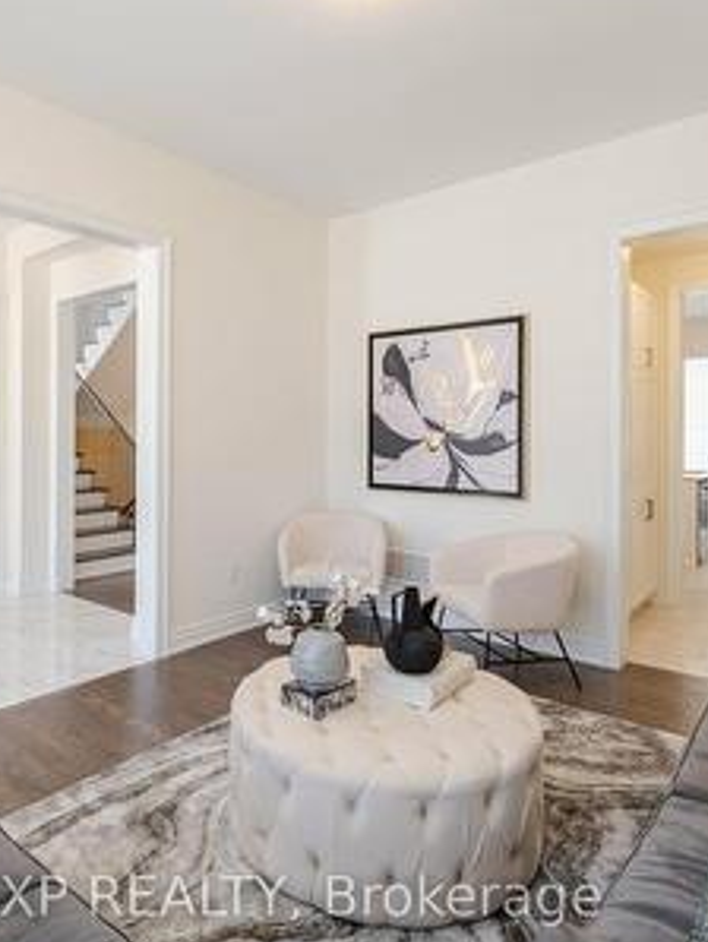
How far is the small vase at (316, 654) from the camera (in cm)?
207.8
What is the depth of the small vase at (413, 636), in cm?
216.4
